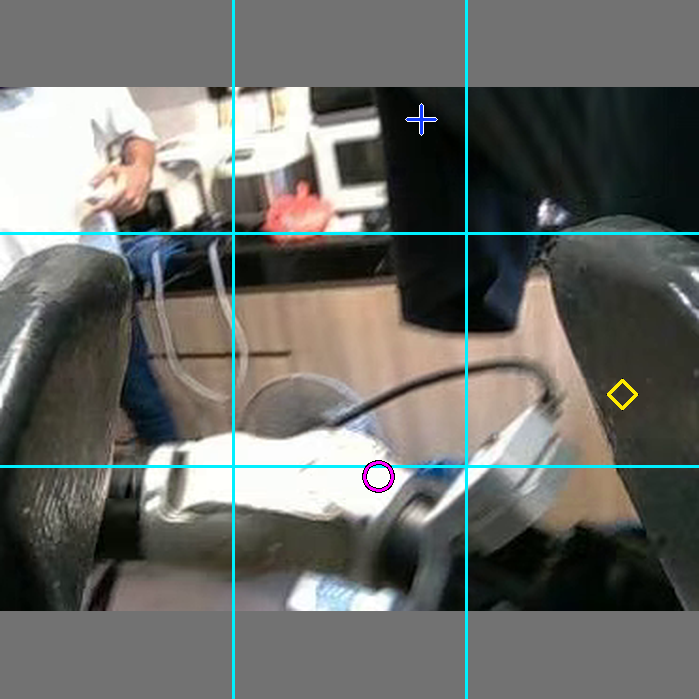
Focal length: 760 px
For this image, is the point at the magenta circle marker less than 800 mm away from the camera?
Yes
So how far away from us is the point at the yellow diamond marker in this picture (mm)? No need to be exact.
Roughly 87 mm
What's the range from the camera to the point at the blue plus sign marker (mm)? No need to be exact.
Roughly 545 mm
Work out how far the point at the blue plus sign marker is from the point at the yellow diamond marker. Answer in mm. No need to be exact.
Roughly 490 mm
